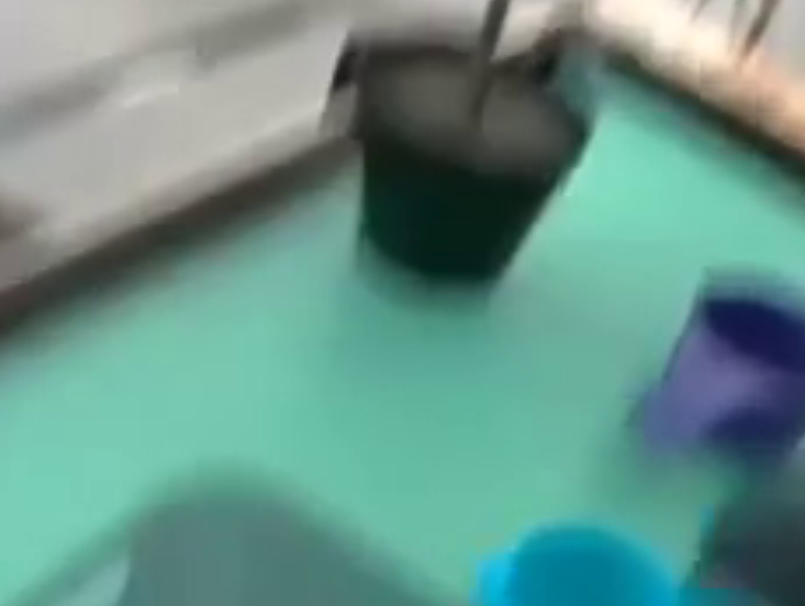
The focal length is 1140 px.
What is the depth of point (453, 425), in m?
0.52
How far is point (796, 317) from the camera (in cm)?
57.5
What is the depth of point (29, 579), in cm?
39.8
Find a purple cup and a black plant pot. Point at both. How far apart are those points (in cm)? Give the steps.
Purple cup: at (754, 373), depth ≈ 52.4 cm
Black plant pot: at (467, 176), depth ≈ 52.3 cm
Offset across the image ≈ 16.0 cm
Depth offset = 52.4 − 52.3 = 0.1 cm
Distance = √(offset across the image² + depth offset²) = √(16.0² + 0.1²) = 16.0 cm
